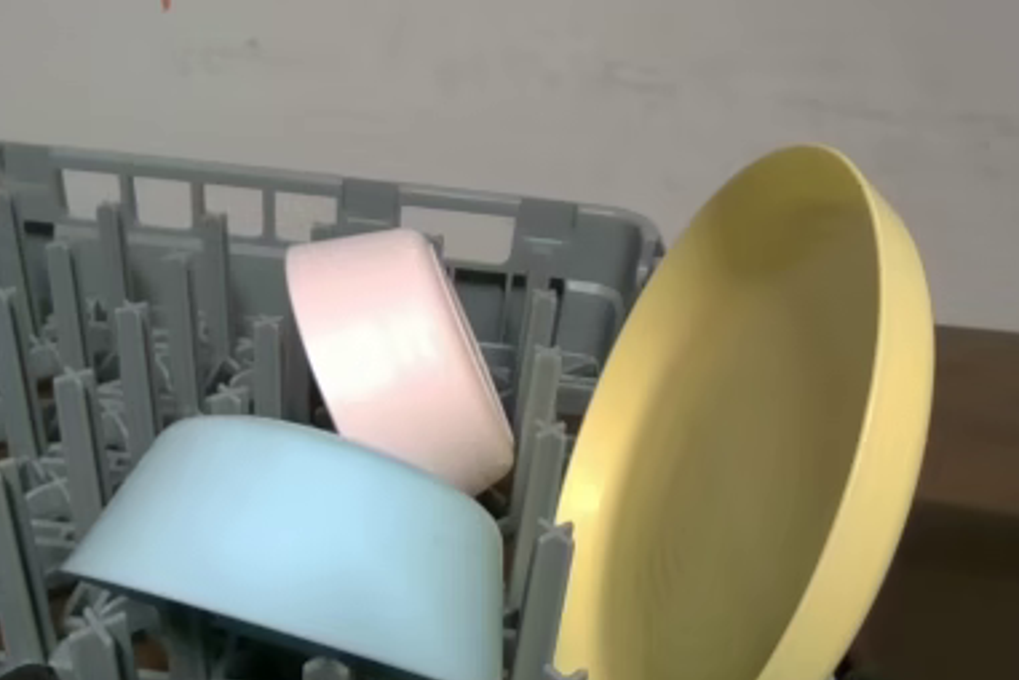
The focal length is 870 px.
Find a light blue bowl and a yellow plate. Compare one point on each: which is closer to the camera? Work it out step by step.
Light blue bowl: pixel (276, 528), depth ≈ 18.9 cm
Yellow plate: pixel (744, 464), depth ≈ 25.5 cm
Depths: 18.9 < 25.5
Answer: light blue bowl
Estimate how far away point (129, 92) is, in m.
0.56
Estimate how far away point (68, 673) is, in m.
0.28
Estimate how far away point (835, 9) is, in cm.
51.9
